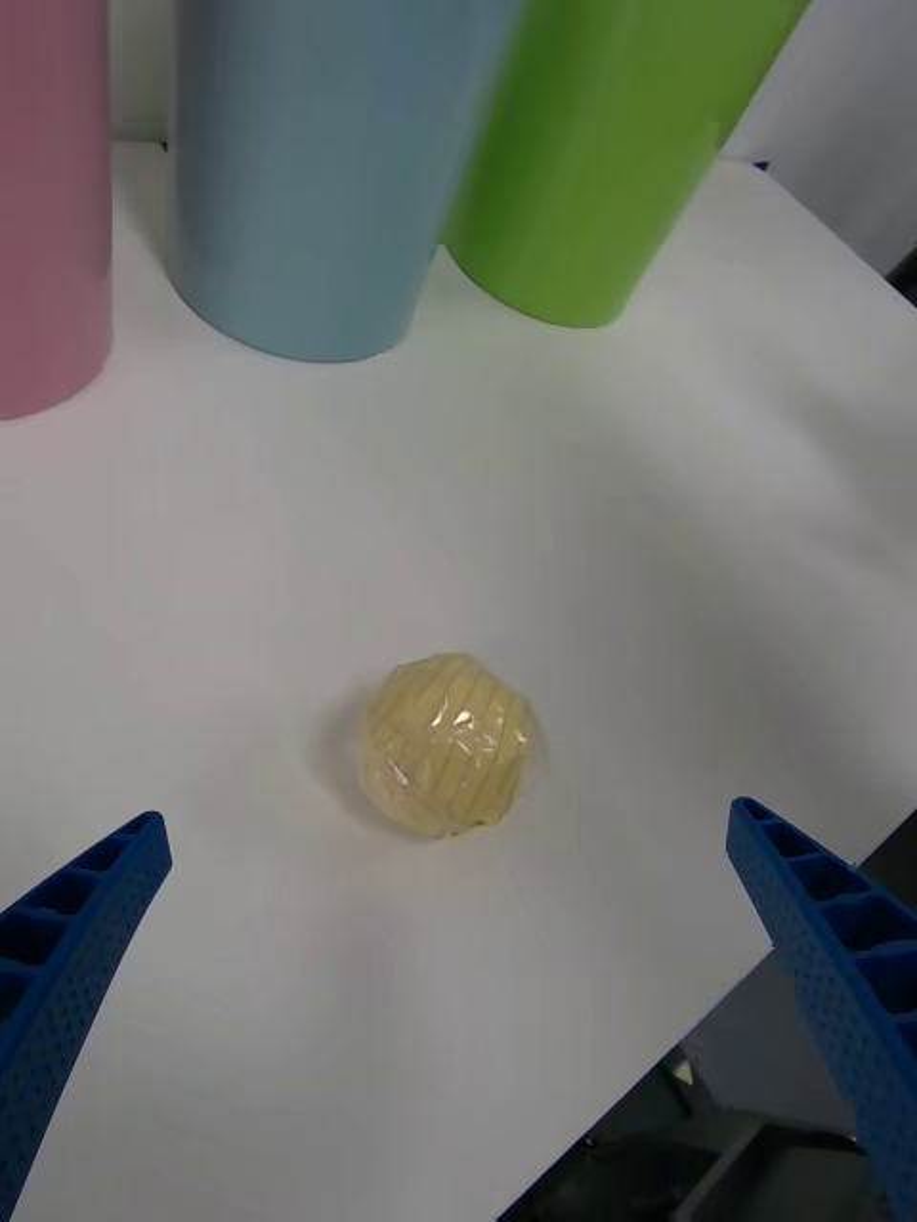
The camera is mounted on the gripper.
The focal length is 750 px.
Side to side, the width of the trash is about 2.6 inches.
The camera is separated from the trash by 10.5 inches.
